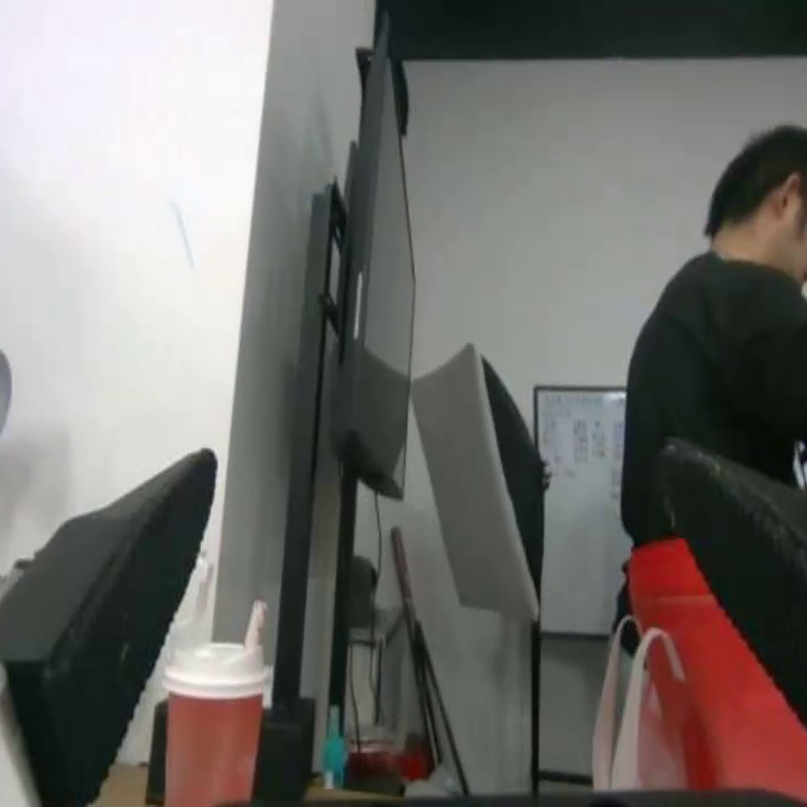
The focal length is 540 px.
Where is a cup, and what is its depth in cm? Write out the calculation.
Position in the image: (212, 730)
Edge pixels: (166, 704), (262, 705)
Span in pixels = sqrt((262 - 166)**2 + (705 - 704)**2) = 96 px
Physical span ~ 7.7 cm
Distance from the camera = focal length * physical span / span in pixels = 540 * 7.7 / 96 = 43.3 cm
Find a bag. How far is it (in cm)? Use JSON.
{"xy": [715, 671], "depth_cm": 29.7}
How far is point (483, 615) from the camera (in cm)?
293.1
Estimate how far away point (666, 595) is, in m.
0.338
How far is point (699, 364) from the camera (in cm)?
90.4
